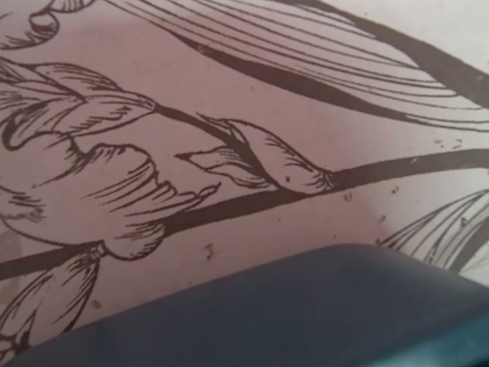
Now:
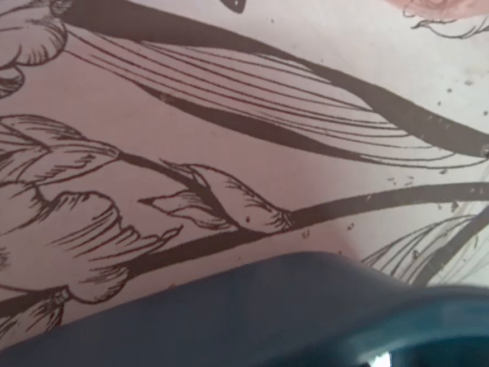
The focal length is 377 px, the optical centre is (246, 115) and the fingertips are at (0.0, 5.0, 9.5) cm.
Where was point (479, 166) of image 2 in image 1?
out of view
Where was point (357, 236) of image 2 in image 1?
[402, 200]
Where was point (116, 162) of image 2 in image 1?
[152, 115]
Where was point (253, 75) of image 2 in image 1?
[294, 27]
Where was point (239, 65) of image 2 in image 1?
[279, 17]
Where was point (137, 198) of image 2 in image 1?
[174, 153]
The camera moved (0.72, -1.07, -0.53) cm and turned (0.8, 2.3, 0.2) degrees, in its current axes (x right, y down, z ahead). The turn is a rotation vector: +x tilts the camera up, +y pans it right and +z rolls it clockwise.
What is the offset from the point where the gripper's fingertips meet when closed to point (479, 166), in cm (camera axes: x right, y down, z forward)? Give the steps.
Match in image 1: out of view, so can't triangulate
Depth ≈ 13.4 cm
Right of the camera ≈ 8.4 cm
Down from the camera ≈ 1.7 cm
Offset = (right, down, depth) − fingertips = (8.4, 1.7, 13.4) − (0.0, 5.0, 9.5) = (8.4, -3.3, 3.9) cm
Would the fingertips close on that exact spot? no
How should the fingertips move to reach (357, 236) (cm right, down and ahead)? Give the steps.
Match in image 1: (402, 200)
Lens distortion: small, but non-square pixels can throw off triangulation
Depth ≈ 12.1 cm
Right of the camera ≈ 3.6 cm
Down from the camera ≈ 3.6 cm
Offset = (right, down, depth) − fingertips = (3.6, 3.6, 12.1) − (0.0, 5.0, 9.5) = (3.6, -1.4, 2.6) cm
Would the fingertips close on that exact spot? no
